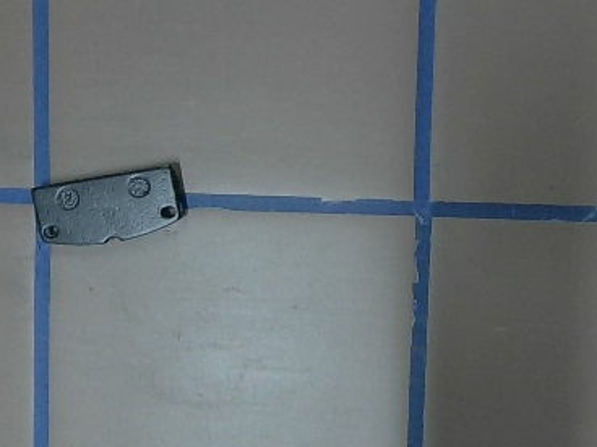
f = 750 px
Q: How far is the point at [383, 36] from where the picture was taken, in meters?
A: 0.457 meters
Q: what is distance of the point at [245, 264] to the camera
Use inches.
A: 18.8 inches
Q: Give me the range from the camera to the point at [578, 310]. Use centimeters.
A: 45.4 centimeters
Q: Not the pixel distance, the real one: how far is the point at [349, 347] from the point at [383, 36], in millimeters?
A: 195 millimeters
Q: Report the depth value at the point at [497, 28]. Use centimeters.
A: 44.9 centimeters
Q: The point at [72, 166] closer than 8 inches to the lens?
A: nope
